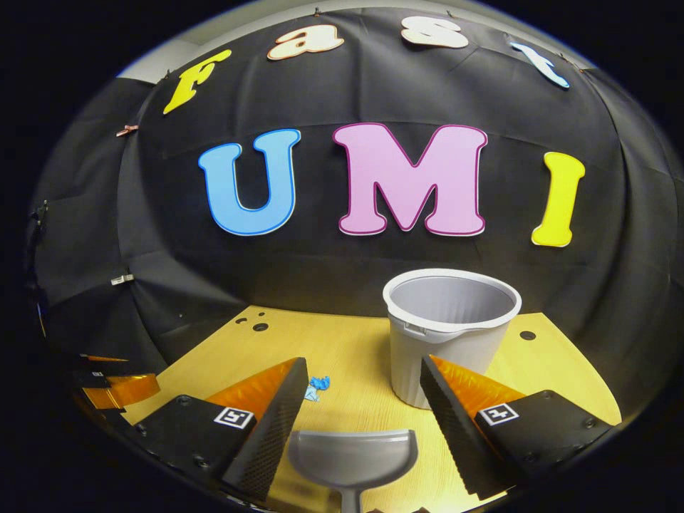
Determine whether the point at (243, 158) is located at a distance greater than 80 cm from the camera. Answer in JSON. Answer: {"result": false}
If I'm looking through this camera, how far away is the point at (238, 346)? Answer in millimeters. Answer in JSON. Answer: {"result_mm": 530}
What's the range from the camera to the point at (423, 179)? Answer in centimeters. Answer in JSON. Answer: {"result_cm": 44.7}
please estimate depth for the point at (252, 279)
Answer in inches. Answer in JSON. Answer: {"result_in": 26.3}
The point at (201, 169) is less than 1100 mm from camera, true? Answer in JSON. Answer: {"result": true}
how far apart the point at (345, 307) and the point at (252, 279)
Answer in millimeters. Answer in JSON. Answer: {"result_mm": 302}
